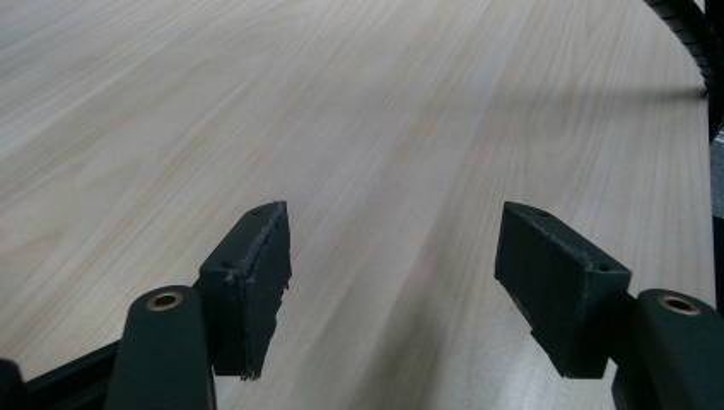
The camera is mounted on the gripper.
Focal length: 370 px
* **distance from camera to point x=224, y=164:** 17 cm
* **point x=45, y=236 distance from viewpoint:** 15 cm
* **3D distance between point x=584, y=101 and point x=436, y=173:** 10 cm
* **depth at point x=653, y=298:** 7 cm
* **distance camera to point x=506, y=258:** 10 cm
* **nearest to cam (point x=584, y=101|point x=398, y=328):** point x=398, y=328
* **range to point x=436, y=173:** 17 cm
